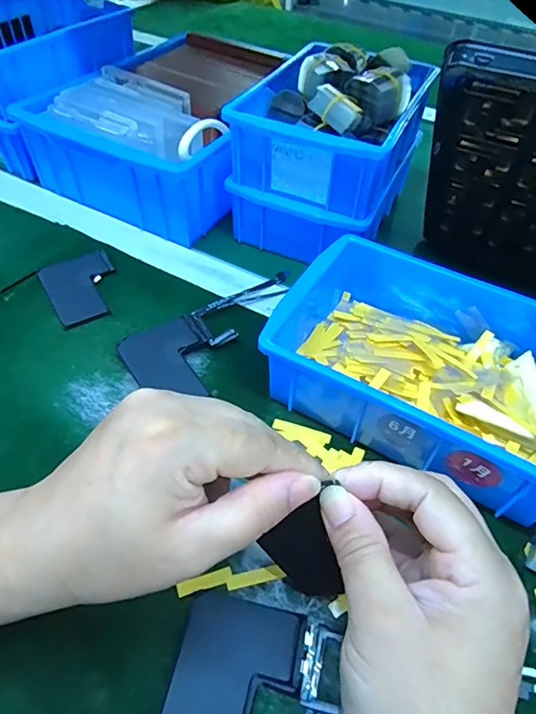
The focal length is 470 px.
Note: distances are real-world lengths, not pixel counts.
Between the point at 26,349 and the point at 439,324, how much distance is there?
314 mm

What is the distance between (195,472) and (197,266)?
0.29 metres

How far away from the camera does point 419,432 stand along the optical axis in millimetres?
270

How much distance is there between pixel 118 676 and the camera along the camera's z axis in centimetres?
22.5

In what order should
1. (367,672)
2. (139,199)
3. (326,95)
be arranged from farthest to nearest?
(139,199) → (326,95) → (367,672)

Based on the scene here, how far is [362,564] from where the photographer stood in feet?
0.56

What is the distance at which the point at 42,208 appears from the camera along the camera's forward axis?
0.47m

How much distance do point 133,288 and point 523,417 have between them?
312 millimetres

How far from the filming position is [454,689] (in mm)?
141

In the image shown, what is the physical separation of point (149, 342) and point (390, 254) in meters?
0.19

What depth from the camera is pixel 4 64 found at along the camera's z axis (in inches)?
16.79

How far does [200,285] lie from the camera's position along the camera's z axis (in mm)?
404

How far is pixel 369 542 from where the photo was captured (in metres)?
0.18

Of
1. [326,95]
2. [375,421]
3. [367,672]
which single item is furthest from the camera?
[326,95]

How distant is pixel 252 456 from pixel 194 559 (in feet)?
0.13

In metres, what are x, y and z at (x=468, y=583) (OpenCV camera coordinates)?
(0.068, 0.077, 0.158)

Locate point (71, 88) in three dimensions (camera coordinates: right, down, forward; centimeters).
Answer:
(-19.7, -26.8, 46.7)

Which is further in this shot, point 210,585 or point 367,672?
point 210,585

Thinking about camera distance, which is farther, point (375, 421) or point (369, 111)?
point (369, 111)

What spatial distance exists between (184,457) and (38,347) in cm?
24.4

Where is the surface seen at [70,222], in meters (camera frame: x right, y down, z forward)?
(-0.194, -0.132, 0.458)

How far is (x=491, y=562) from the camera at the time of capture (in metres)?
0.16

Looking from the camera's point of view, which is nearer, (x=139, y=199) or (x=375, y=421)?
(x=375, y=421)
